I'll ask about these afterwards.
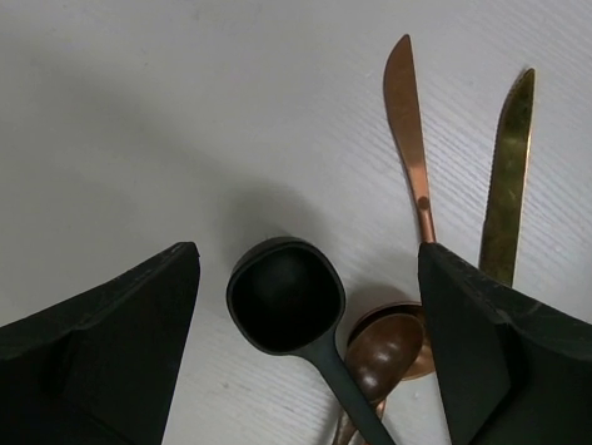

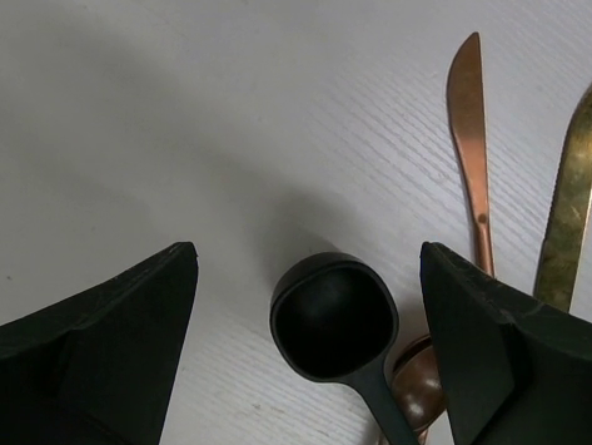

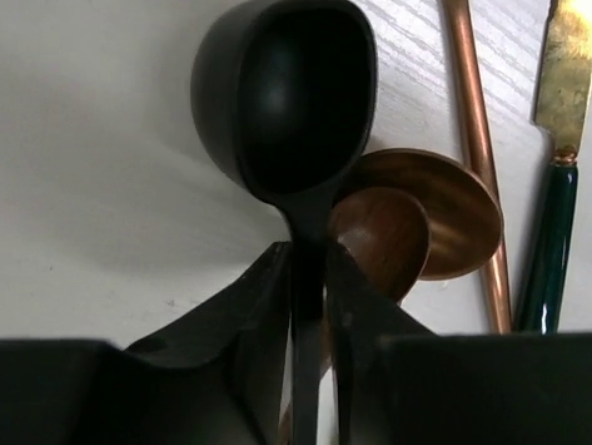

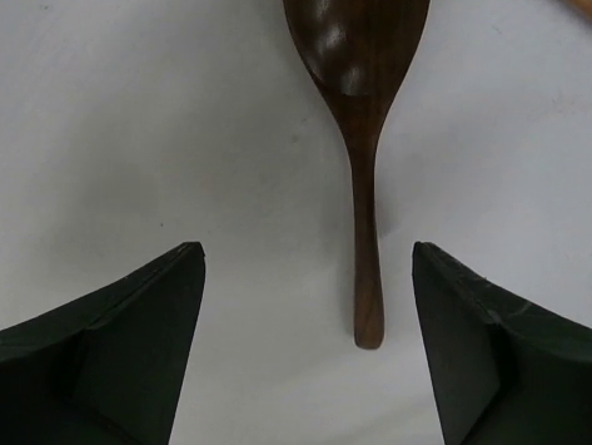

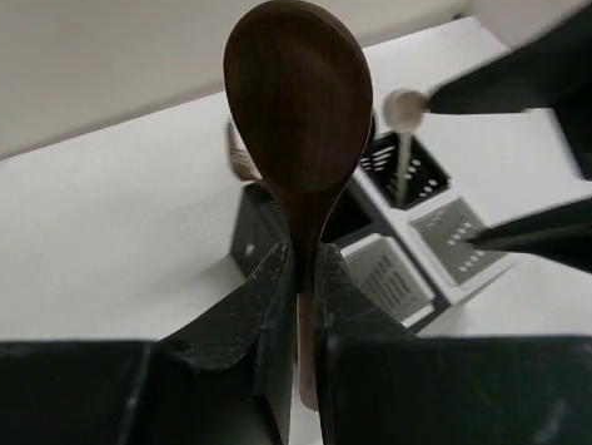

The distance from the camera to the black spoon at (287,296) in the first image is 208 millimeters.
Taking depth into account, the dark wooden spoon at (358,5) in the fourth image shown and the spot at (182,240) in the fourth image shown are 102 millimeters apart.
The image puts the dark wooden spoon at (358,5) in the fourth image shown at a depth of 100 millimeters.
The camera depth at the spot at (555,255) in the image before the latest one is 162 millimeters.
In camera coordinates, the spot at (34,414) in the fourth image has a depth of 67 millimeters.
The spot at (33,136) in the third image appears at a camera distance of 129 millimeters.
